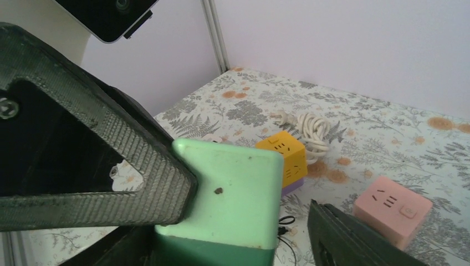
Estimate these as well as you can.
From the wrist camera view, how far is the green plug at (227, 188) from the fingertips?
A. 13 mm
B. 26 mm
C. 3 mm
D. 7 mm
B
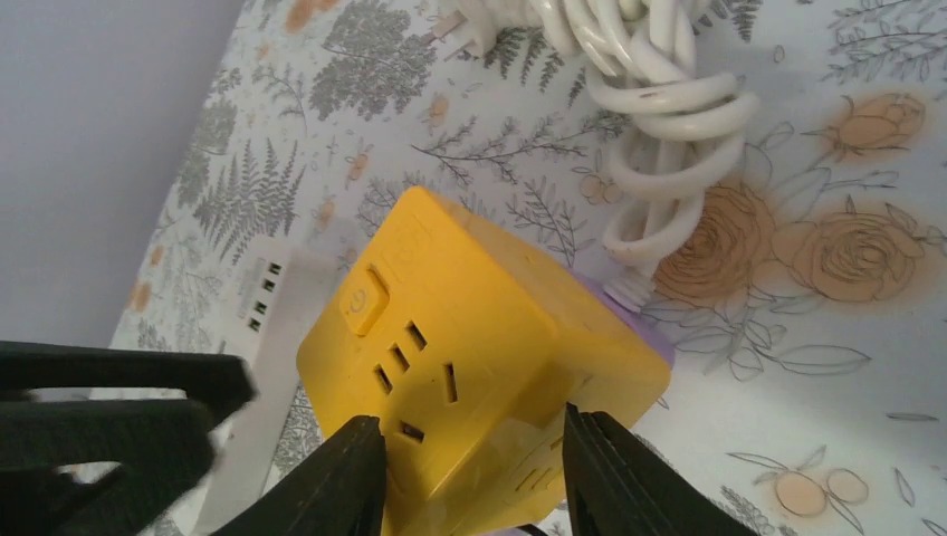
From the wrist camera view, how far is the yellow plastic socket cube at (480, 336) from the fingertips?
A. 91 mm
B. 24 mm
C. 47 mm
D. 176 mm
B
